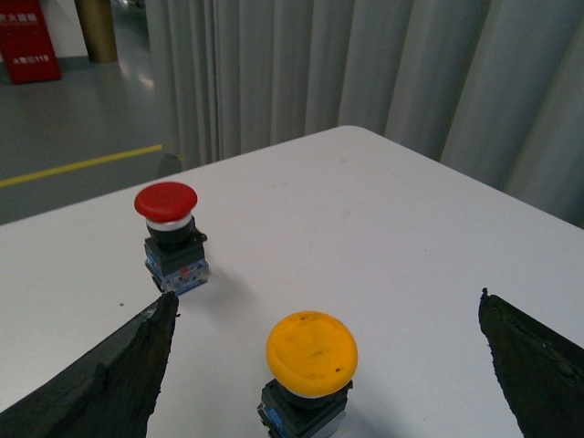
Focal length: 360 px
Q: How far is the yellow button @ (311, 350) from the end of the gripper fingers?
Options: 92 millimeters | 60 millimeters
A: 60 millimeters
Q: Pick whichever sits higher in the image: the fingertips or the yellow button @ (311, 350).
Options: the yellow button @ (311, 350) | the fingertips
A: the fingertips
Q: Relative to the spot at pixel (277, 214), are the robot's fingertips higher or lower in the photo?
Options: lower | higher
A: lower
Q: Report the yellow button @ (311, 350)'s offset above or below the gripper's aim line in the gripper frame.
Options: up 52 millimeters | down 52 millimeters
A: down 52 millimeters
